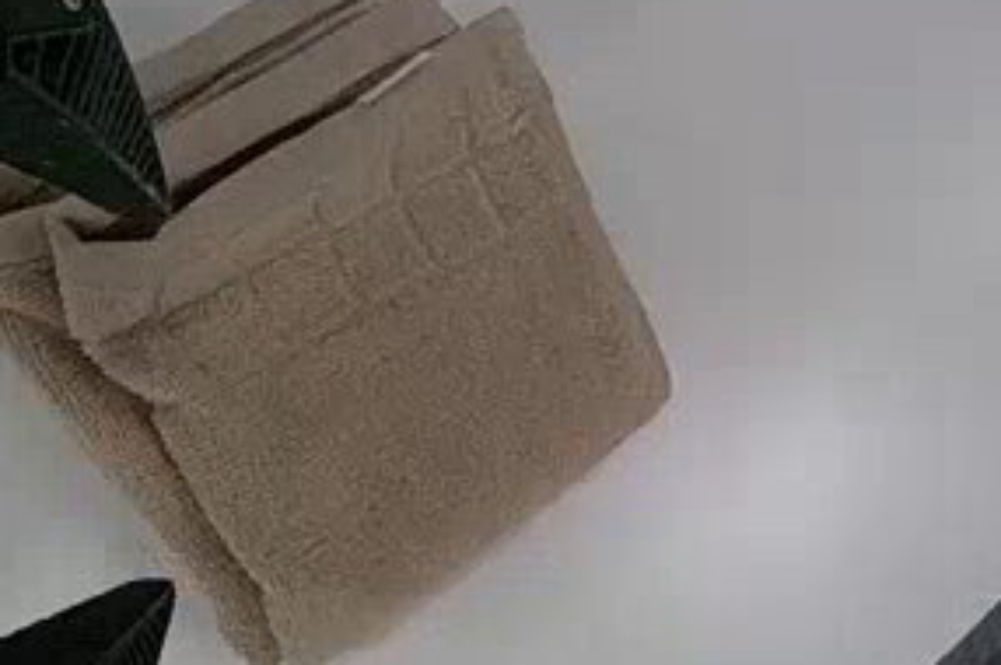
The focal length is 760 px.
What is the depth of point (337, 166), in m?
0.236
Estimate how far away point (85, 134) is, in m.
0.146
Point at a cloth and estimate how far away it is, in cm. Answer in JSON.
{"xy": [344, 369], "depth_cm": 25.2}
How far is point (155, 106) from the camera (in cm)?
22.8
